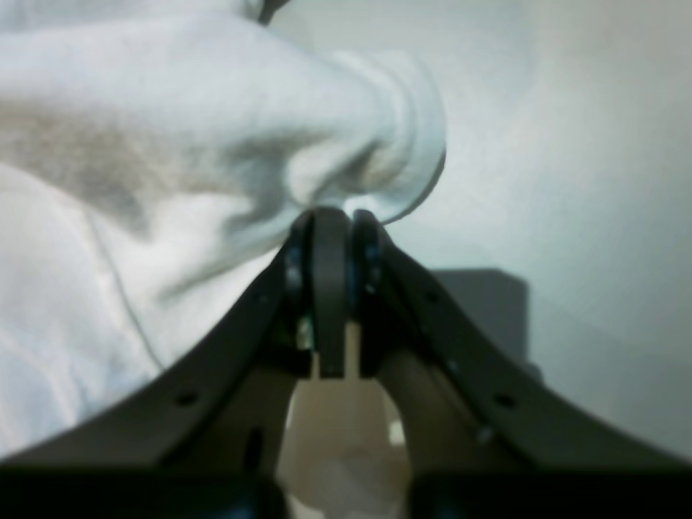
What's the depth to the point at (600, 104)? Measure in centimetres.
Estimated at 11.2 cm.
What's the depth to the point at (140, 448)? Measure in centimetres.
Estimated at 5.0 cm.
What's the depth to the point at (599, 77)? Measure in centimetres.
Estimated at 11.1 cm.
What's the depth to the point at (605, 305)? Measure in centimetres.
Estimated at 11.6 cm.
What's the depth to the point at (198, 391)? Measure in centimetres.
Estimated at 6.2 cm.
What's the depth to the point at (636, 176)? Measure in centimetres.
Estimated at 11.0 cm.
